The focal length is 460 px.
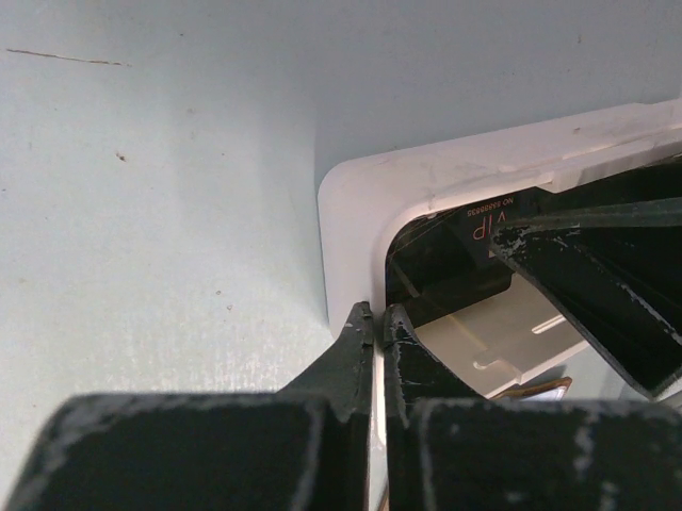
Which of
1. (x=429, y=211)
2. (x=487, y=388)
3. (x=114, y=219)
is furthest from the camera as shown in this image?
(x=487, y=388)

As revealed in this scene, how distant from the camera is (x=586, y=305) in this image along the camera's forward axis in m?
0.152

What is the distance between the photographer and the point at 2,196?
0.438ft

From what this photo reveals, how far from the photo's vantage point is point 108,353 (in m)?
0.167

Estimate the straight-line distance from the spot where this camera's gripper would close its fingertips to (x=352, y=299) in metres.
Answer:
0.012

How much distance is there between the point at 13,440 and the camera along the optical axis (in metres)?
0.165

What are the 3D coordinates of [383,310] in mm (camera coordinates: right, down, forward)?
(13, 16, 134)

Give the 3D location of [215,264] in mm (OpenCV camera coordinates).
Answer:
(-45, 3, 171)

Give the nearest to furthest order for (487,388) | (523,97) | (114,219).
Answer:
1. (114,219)
2. (487,388)
3. (523,97)

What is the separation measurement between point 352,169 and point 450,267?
0.215 ft

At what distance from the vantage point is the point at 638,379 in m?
0.139

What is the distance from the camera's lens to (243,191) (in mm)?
163

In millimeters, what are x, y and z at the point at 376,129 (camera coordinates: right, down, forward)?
(14, -49, 176)

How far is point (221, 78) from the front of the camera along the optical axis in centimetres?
14.4

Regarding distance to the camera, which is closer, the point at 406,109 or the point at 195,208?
the point at 195,208

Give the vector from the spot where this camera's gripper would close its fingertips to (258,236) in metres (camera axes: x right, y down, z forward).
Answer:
(-0.044, -0.026, 0.025)

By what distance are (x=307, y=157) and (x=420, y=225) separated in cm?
5.1

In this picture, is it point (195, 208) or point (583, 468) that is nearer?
point (583, 468)

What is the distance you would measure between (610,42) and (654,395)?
0.567ft

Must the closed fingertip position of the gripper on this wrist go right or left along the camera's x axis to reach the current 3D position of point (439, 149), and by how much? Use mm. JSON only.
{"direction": "right", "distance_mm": 26}

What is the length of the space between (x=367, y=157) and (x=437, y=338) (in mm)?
85

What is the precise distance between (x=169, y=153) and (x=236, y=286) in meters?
0.055

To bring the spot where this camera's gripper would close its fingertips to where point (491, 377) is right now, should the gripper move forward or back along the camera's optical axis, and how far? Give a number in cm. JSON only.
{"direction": "forward", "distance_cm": 3.2}

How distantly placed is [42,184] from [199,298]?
0.199ft

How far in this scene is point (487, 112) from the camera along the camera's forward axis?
19.7cm

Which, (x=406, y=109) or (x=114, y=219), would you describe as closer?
(x=114, y=219)

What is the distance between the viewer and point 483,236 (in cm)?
19.7
